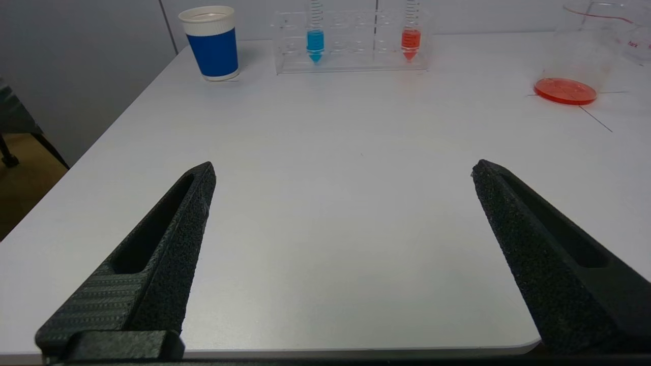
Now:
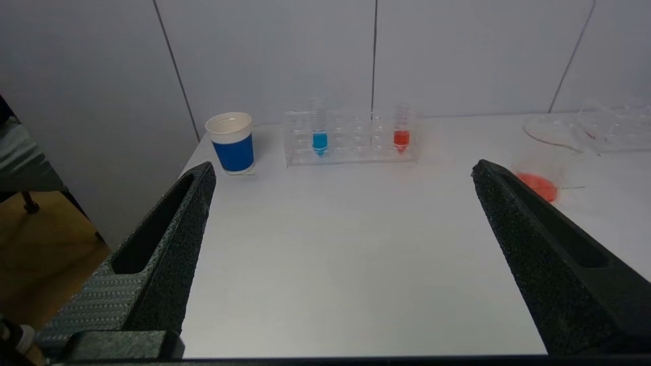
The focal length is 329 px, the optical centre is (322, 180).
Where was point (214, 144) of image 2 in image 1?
[190, 38]
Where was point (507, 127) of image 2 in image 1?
[530, 42]
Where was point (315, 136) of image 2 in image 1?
[310, 34]
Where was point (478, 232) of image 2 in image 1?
[504, 131]
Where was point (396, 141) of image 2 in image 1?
[405, 43]
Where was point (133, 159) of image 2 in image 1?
[106, 86]
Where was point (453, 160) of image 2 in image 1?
[470, 69]
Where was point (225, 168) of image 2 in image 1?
[204, 73]
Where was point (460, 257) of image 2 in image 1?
[483, 154]
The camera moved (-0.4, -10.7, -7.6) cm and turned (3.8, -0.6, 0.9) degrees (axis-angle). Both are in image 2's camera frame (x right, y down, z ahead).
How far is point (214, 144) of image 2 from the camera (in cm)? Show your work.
In image 1: (190, 38)
Lens distortion: small
With the camera's turn undone = (190, 38) rotated by (-3.8, 0.6, -0.9) degrees = (195, 66)
Disparity in y = 66 − 144 = -78 px
Pixels from centre = 66 − 180 = -114 px
Depth = (focal length × move down − pixels from centre × move ahead) / disparity = (329 × (-10.7) − (-114) × (-7.6)) / (-78) = (-3520.3 − 866.4) / (-78) = -4386.7 / (-78) = 56.2 cm
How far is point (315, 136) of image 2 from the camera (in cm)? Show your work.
In image 1: (310, 34)
Lens distortion: small
With the camera's turn undone = (310, 34) rotated by (-3.8, 0.6, -0.9) degrees = (312, 60)
Disparity in y = 60 − 136 = -76 px
Pixels from centre = 60 − 180 = -120 px
Depth = (focal length × move down − pixels from centre × move ahead) / disparity = (329 × (-10.7) − (-120) × (-7.6)) / (-76) = (-3520.3 − 912) / (-76) = -4432.3 / (-76) = 58.3 cm
